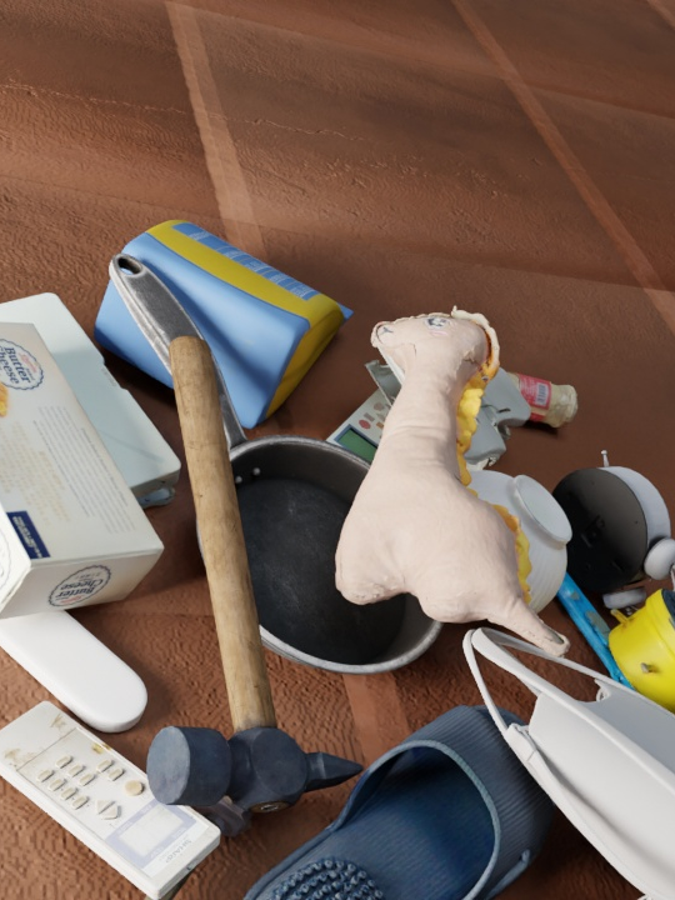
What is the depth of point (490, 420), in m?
0.88
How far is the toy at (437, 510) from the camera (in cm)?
79.0
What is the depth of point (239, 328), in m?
0.90
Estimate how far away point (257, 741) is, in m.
0.68
